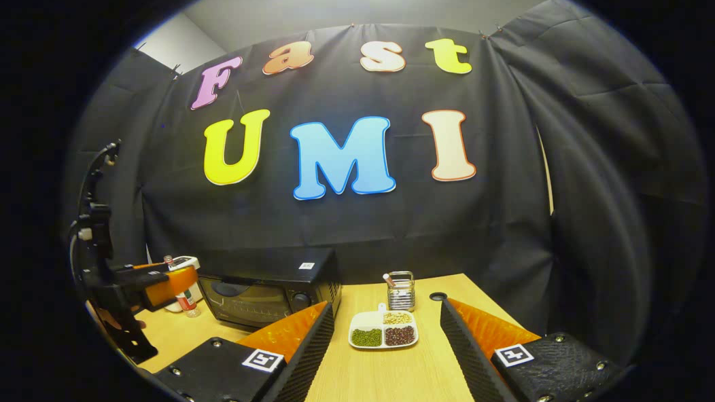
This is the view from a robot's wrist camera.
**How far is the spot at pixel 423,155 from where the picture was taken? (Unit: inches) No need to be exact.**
27 inches

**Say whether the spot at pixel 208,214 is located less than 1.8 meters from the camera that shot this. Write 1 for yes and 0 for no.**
1

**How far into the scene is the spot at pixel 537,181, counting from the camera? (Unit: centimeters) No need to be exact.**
59 centimeters

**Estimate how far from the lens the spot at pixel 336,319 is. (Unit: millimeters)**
490 millimeters

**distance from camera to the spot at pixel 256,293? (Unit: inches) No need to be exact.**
15 inches

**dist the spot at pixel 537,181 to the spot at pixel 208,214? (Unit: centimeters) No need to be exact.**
129 centimeters

